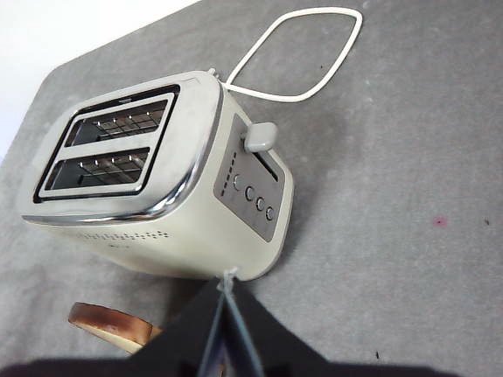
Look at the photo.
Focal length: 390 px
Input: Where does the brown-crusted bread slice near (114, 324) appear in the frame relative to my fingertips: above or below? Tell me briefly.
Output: In the frame, the brown-crusted bread slice near (114, 324) is below the fingertips.
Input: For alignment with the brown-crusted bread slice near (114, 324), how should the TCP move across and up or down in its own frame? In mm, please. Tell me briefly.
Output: Go 100 mm left and 145 mm down.
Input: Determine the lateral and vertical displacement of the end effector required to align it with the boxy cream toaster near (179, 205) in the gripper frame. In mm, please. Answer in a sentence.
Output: It's 38 mm left and 35 mm down in the gripper's frame.
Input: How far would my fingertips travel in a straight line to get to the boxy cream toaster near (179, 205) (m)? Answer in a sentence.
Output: The gap from the gripper tips to the boxy cream toaster near (179, 205) is around 0.174 m.
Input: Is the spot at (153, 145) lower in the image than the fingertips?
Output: No.
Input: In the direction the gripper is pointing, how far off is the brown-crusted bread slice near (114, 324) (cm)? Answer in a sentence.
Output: The approach depth from the fingertips to the brown-crusted bread slice near (114, 324) is about 16.8 cm.
